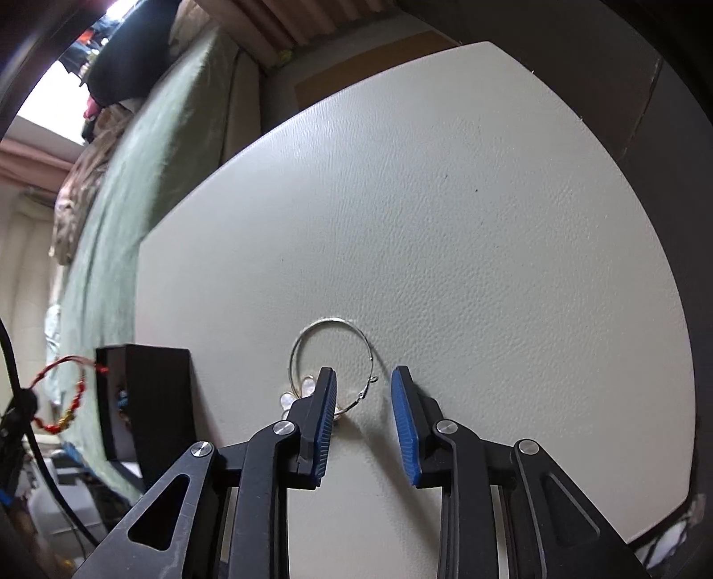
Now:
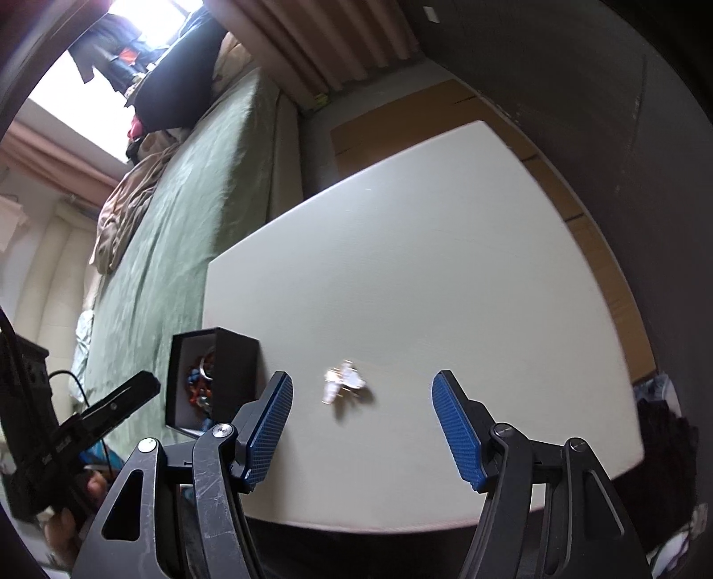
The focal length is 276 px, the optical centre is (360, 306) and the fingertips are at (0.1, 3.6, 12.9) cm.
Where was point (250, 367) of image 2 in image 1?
[184, 386]
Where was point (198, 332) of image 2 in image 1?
[114, 346]
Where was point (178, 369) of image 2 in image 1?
[108, 389]
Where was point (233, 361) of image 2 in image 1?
[153, 384]
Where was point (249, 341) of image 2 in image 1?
[175, 353]
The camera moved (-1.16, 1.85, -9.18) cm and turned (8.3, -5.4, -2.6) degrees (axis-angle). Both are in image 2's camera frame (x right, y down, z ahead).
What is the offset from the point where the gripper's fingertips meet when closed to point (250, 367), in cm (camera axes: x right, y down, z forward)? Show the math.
In image 1: (184, 386)
Lens distortion: too large to triangulate
Estimated depth ~ 26.6 cm
Right of the camera ~ -11.4 cm
Down from the camera ~ 6.4 cm
From the fingertips = (right, down, depth) - fingertips = (-11.4, 6.4, 26.6) - (0.1, 3.6, 12.9) = (-11.5, 2.8, 13.7) cm
Between the fingers? no
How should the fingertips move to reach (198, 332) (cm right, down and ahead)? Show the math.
In image 1: (114, 346)
Lens distortion: too large to triangulate
Estimated depth ~ 25.5 cm
Right of the camera ~ -17.1 cm
Down from the camera ~ 2.7 cm
From the fingertips = (right, down, depth) - fingertips = (-17.1, 2.7, 25.5) - (0.1, 3.6, 12.9) = (-17.2, -0.9, 12.6) cm
Between the fingers? no
